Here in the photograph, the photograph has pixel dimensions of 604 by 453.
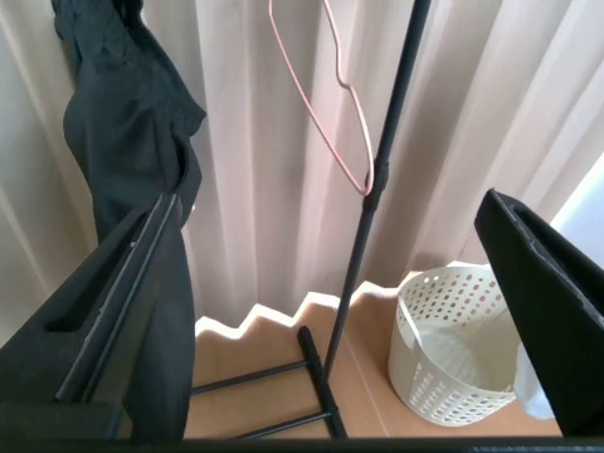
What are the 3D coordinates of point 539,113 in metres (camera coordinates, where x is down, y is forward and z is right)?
(-0.290, 1.049, 0.609)

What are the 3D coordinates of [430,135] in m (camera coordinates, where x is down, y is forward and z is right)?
(-0.229, 1.026, 0.322)

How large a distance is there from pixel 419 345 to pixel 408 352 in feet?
0.283

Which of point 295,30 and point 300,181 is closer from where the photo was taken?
point 295,30

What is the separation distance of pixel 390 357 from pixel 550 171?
736mm

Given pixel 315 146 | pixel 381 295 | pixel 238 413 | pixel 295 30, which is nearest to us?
pixel 295 30

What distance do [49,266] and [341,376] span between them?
34.81 inches

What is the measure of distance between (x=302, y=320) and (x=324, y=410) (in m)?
0.320

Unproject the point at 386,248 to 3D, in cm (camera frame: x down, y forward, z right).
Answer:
(7.1, 134.0, 27.6)

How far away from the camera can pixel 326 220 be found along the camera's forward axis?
1.207 metres

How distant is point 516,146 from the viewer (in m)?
1.119

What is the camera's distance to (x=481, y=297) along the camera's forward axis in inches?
49.41

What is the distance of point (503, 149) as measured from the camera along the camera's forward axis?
3.668 ft

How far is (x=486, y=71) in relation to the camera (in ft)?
3.024

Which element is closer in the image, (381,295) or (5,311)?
(5,311)

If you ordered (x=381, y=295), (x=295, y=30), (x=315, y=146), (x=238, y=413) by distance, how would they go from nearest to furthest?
1. (x=295, y=30)
2. (x=315, y=146)
3. (x=238, y=413)
4. (x=381, y=295)

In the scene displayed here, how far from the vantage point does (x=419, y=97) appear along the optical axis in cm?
93.5

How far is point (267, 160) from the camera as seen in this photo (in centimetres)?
97.4

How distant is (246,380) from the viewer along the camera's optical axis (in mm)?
1256

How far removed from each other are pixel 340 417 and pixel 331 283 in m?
0.430

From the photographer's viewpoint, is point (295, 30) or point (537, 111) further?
point (537, 111)

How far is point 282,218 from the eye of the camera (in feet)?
3.631

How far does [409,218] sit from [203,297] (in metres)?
0.675
